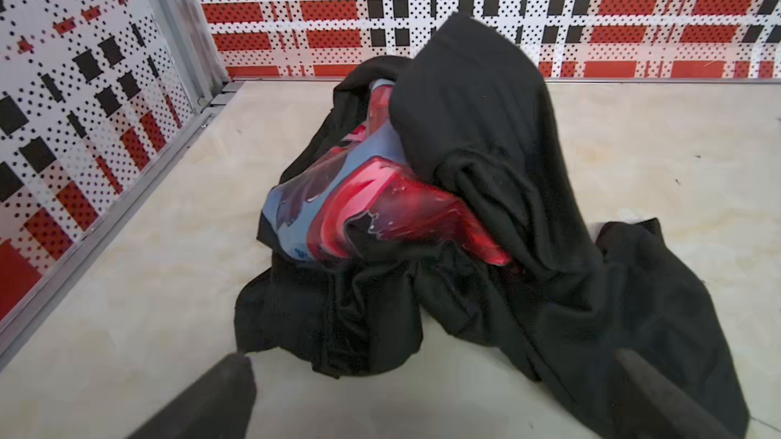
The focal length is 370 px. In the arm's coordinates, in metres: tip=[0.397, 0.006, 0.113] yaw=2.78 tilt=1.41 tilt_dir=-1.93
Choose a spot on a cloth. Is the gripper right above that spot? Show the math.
Cloth: at (493, 180)
Going straight down, the gripper lands: below the image
Offset right in the image ≈ 0.028 m
Offset up in the image ≈ 0.069 m
Image right, in the arm's axes = (cos(yaw), sin(yaw)) = (cos(2.78), sin(2.78)) = (-0.935, 0.354)
Image up, in the arm's axes = (-sin(yaw), cos(yaw)) = (-0.354, -0.935)
Move = offset right × image right + offset up × image up = 0.028 × (-0.935, 0.354) + 0.069 × (-0.354, -0.935) = (-0.051, -0.055) m
Target = tip + move = (0.397, 0.006) + (-0.051, -0.055) = (0.346, -0.049) m
Length of the move = √((-0.051)² + (-0.055)²) = 0.075 m
Lined up (within 0.02 m)? 0.075 ≥ 0.02, so no
